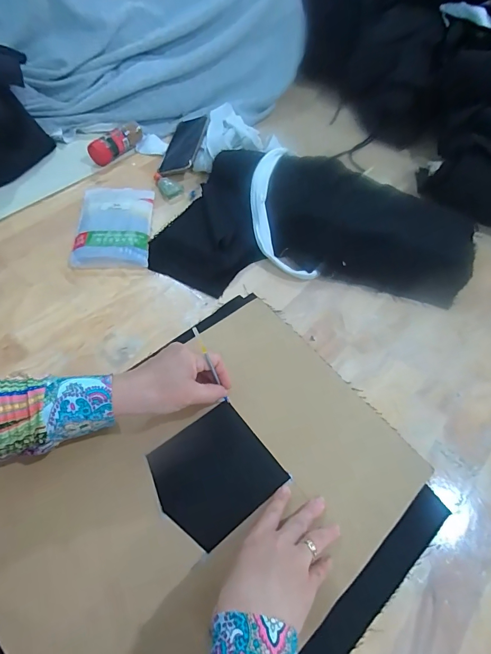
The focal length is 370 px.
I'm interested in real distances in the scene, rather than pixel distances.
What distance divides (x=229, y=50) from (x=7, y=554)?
90.3 centimetres

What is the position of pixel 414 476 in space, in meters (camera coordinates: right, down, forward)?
(0.186, 0.165, 0.405)

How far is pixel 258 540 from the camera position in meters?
0.310

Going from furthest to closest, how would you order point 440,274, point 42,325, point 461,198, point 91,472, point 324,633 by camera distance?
point 461,198 > point 440,274 > point 42,325 > point 91,472 > point 324,633

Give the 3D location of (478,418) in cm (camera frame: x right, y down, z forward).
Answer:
(28.6, 11.3, 45.0)

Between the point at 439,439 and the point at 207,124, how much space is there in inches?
25.49

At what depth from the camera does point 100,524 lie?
37.0cm

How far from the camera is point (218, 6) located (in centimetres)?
73.5

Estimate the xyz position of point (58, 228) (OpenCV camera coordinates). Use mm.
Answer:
(-305, -161, 597)

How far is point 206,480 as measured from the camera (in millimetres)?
396

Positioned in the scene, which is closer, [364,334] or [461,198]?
[364,334]

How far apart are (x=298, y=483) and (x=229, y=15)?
0.869 meters

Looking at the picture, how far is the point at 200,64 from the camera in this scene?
0.740m

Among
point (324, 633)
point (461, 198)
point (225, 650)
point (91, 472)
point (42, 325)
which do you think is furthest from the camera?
point (461, 198)

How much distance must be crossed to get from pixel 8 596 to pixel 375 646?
0.332 m

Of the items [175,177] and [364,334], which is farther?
[175,177]

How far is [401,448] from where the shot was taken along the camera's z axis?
424mm

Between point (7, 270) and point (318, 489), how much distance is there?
51.9 centimetres

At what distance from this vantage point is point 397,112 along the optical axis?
2.538 ft

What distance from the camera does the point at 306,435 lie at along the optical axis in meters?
0.429

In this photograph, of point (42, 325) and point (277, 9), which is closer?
point (42, 325)

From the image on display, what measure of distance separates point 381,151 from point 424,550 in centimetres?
72.5

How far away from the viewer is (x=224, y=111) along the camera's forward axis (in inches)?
26.87
